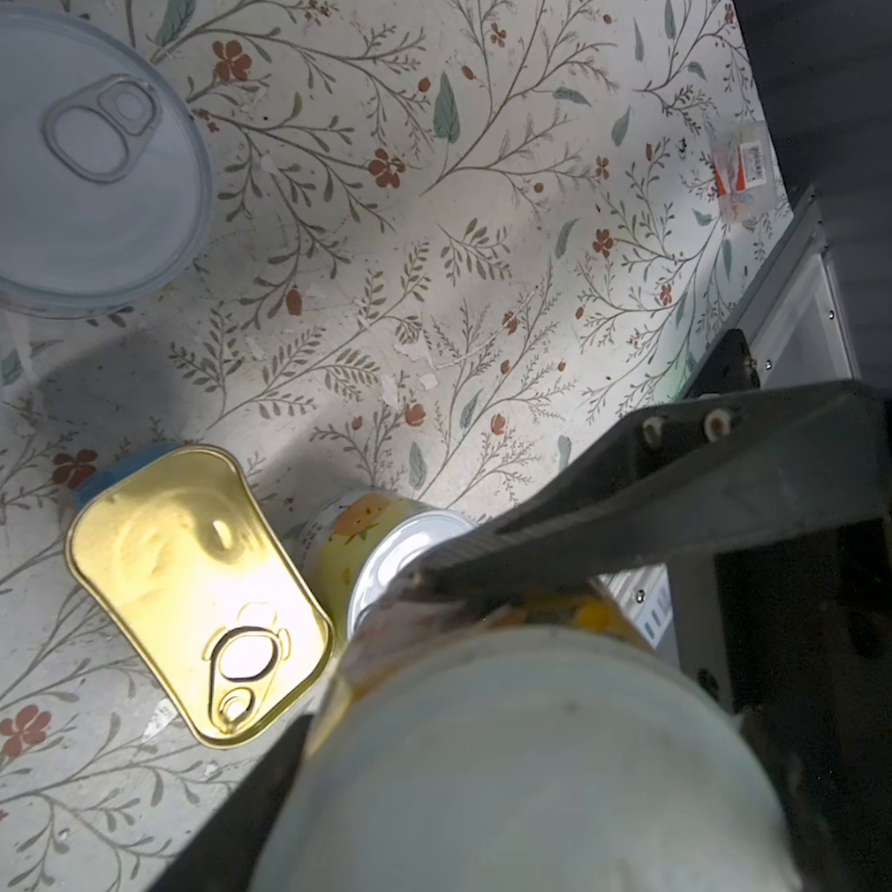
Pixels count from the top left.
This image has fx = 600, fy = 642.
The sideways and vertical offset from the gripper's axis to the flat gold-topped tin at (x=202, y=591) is 11 centimetres left and 6 centimetres down.
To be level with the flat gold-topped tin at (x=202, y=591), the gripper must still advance 10 centimetres.
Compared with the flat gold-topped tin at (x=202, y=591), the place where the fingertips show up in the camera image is lower.
